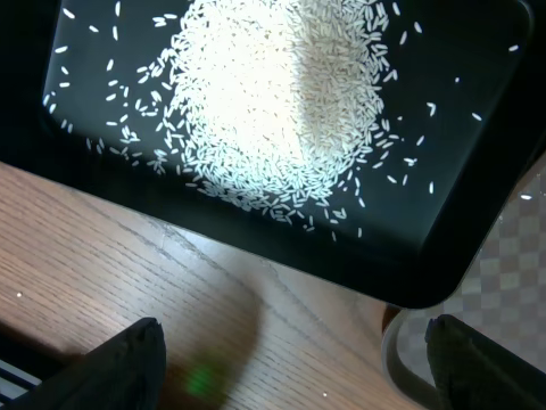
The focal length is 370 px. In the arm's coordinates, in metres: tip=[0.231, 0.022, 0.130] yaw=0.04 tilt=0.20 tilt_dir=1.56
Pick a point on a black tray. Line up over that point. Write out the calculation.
Black tray: pixel (402, 265)
Spot straight below the gripper: (289, 204)
Gap right in the image: about 0.073 m
Gap up in the image: about -0.041 m
Image right, in the arm's axes = (cos(yaw), sin(yaw)) = (cos(0.04), sin(0.04)) = (0.999, 0.040)
Image up, in the arm's axes = (-sin(yaw), cos(yaw)) = (-0.040, 0.999)
Move = gap right * image right + gap up * image up = 0.073 * (0.999, 0.040) + (-0.041) * (-0.040, 0.999) = (0.075, -0.038) m
Target = tip + move = (0.231, 0.022) + (0.075, -0.038) = (0.306, -0.016) m
Length of the move = sqrt(0.075^2 + (-0.038)^2) = 0.084 m
Lined up to begin with (within 0.02 m)? 0.084 >= 0.02, so no
